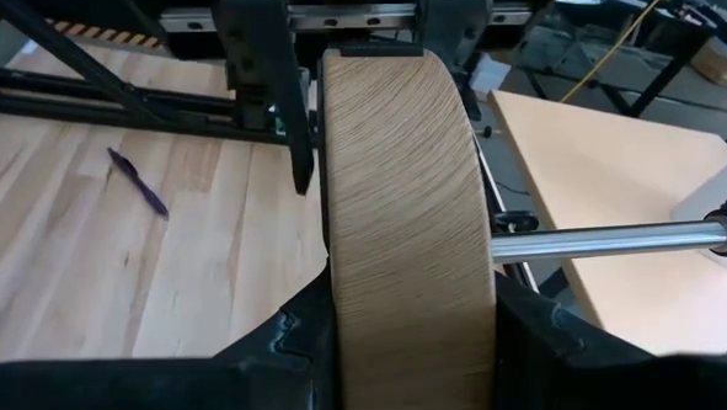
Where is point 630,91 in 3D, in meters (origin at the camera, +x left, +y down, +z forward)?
(-2.001, -0.848, 2.920)

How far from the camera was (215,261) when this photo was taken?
0.467 m

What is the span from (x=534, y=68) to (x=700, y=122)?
51.26 inches

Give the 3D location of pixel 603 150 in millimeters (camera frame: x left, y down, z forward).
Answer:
(-549, -124, 894)

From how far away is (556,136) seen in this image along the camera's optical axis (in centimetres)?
88.8

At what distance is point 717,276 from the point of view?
27.15 inches

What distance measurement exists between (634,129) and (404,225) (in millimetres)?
1171

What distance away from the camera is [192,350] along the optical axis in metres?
0.399

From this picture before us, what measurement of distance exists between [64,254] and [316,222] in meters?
0.282

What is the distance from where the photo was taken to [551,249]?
5.71 inches

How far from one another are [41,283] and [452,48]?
45.7 centimetres

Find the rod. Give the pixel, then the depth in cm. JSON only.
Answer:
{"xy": [610, 241], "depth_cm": 14.7}

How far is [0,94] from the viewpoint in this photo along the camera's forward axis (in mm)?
536

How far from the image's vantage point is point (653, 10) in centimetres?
200.6

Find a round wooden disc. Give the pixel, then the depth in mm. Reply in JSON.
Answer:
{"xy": [407, 206], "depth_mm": 80}

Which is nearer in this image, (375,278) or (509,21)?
(375,278)

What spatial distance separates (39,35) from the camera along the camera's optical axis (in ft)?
1.518

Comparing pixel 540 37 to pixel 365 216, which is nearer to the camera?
pixel 365 216

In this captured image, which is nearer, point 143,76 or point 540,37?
point 143,76
